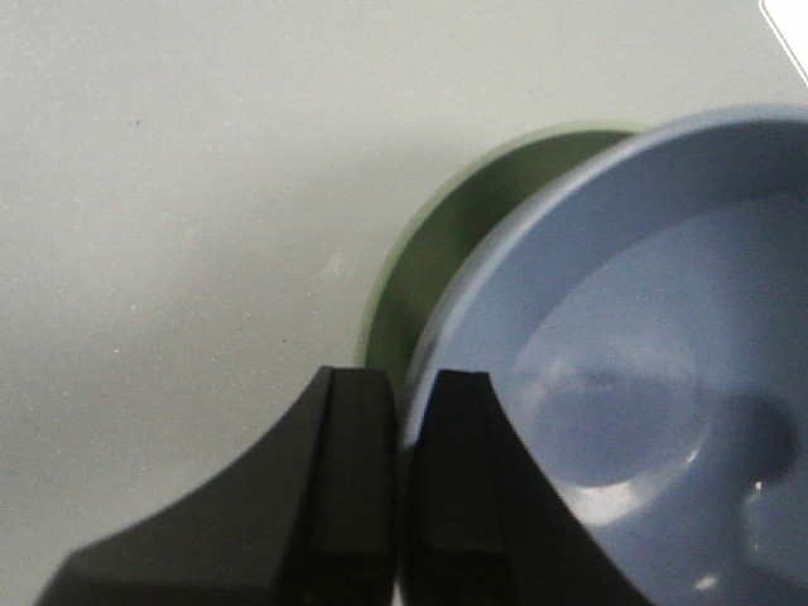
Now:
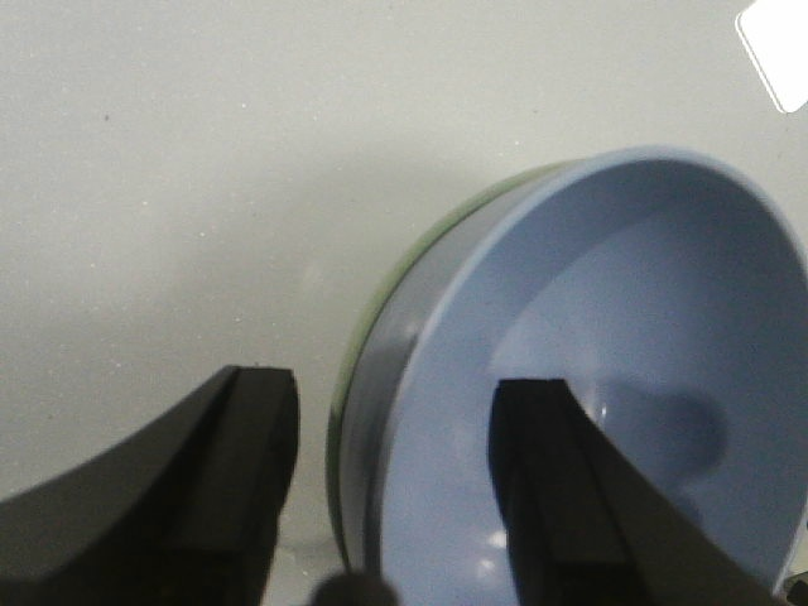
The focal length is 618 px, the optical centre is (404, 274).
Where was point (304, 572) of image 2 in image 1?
hidden
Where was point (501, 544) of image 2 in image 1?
hidden
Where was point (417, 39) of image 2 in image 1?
[415, 37]
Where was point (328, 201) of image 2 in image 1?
[341, 190]
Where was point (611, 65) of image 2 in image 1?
[602, 48]
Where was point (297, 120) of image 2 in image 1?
[309, 118]
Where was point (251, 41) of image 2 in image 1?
[264, 48]
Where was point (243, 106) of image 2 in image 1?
[259, 108]
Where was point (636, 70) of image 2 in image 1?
[627, 51]
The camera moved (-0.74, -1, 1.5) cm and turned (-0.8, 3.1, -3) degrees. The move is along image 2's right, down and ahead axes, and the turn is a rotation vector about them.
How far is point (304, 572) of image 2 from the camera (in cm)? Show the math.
In image 1: hidden, so can't triangulate
Estimated depth ≈ 19.3 cm
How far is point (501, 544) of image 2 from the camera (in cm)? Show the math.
In image 1: hidden, so can't triangulate
Estimated depth ≈ 17.8 cm
